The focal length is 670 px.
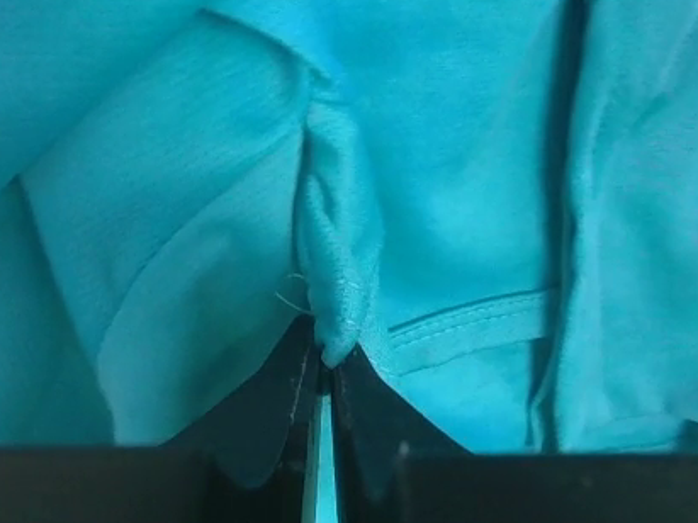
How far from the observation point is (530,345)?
0.176 m

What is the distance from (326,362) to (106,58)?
0.061m

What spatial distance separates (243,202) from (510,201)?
66 millimetres

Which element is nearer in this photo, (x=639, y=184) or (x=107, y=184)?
(x=107, y=184)

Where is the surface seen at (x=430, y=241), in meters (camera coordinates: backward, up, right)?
(-0.143, 0.004, 0.017)

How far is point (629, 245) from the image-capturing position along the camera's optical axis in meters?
0.174

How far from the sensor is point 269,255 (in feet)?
0.400

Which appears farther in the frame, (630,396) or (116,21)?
(630,396)

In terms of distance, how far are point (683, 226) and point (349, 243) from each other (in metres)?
0.097

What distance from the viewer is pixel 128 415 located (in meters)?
0.127

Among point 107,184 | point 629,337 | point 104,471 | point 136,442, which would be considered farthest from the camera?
point 629,337

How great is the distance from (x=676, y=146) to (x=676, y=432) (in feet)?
0.338

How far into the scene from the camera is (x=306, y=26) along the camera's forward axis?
0.347 feet

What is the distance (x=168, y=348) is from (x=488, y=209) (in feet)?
0.245

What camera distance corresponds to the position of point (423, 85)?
0.121 meters

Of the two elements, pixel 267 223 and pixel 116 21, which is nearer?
pixel 116 21

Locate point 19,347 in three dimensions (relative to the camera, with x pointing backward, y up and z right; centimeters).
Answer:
(-12.2, -1.6, -6.2)

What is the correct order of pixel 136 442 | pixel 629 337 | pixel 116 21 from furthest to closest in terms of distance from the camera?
pixel 629 337 > pixel 136 442 > pixel 116 21

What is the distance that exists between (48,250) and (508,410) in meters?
0.125

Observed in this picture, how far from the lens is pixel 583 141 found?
0.491 feet

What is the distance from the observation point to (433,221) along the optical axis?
140mm

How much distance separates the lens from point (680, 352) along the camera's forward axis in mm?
195

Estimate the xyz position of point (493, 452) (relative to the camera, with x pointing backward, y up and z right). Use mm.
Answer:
(-185, -53, 40)
